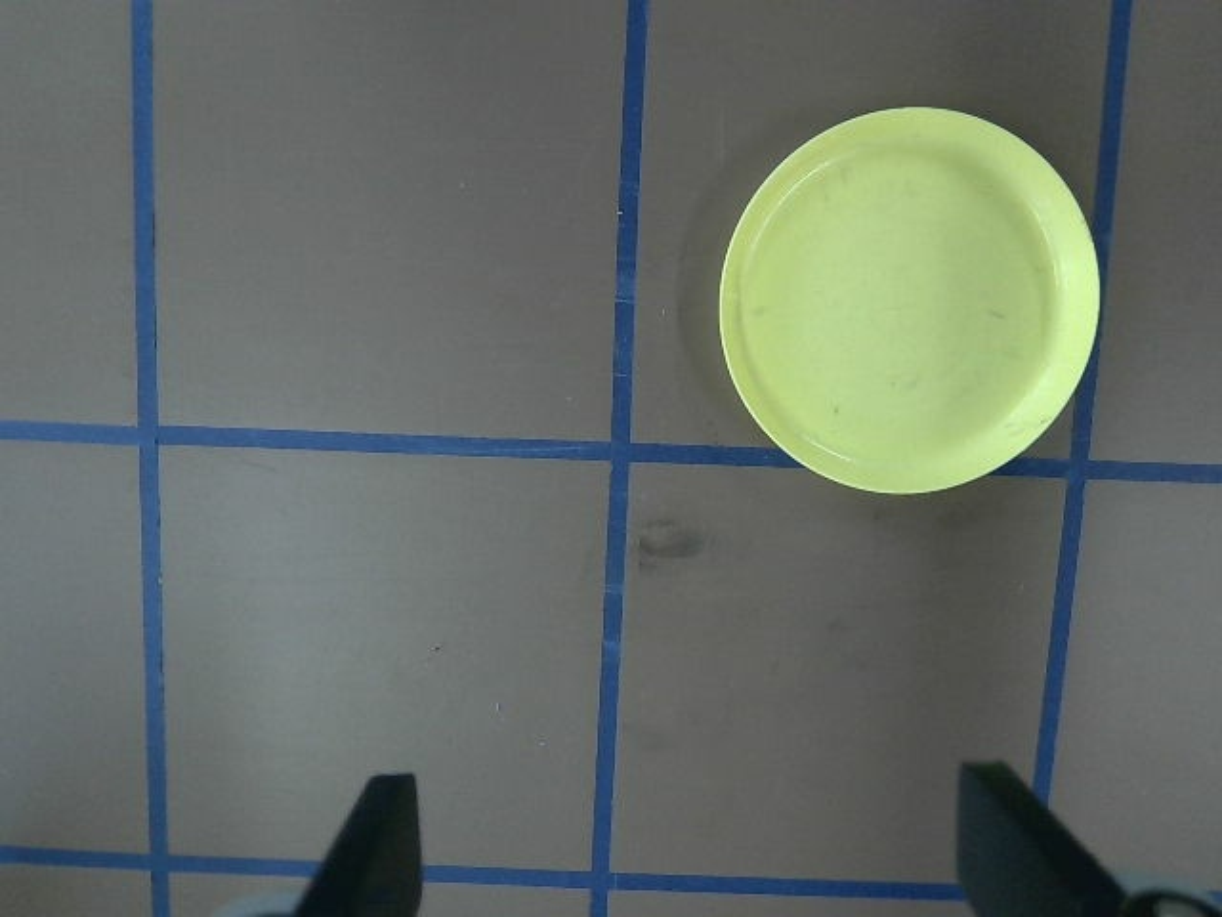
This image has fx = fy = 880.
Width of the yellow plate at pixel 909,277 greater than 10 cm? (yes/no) yes
